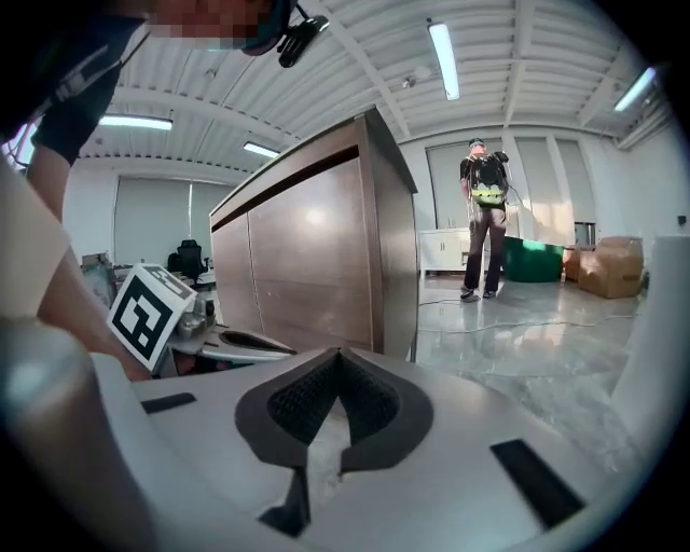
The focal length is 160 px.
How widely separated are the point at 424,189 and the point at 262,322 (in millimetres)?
3405

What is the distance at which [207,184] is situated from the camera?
2923 millimetres

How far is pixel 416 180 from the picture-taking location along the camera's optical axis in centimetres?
278.5

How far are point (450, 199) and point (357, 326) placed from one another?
3.370 m

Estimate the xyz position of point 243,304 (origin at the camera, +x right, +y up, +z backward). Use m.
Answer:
(-0.347, -0.111, -0.500)

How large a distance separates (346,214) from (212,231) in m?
0.693

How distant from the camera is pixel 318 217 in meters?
0.270

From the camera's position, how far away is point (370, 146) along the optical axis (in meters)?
0.209

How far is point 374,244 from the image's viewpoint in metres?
0.220

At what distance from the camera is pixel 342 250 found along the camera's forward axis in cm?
25.1

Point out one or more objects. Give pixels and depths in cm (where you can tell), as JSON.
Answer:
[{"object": "person", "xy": [482, 217]}, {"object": "cabinet", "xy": [325, 260], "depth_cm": 27.3}]

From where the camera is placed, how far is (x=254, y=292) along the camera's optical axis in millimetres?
436

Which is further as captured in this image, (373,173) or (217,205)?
(217,205)

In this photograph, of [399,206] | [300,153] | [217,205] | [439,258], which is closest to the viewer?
[300,153]

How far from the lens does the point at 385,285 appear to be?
23.9 cm

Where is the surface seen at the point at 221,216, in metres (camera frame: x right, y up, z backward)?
(-0.462, 0.212, -0.509)

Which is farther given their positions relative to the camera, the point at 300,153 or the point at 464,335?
the point at 464,335

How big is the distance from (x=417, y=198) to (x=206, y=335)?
3473 mm
